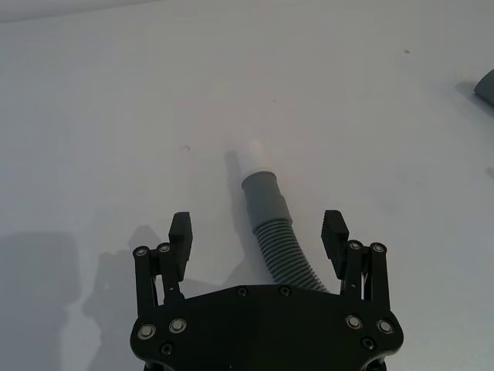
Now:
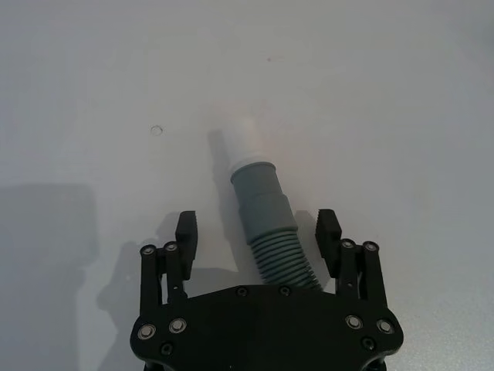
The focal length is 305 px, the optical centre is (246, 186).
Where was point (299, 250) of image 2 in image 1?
[293, 235]
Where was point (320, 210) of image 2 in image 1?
moved
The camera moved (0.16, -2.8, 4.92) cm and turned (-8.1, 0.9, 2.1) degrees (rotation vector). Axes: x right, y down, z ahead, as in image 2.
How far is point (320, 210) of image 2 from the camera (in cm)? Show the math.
Same point in image 1: it moved, so can't triangulate
Depth ≈ 16.6 cm
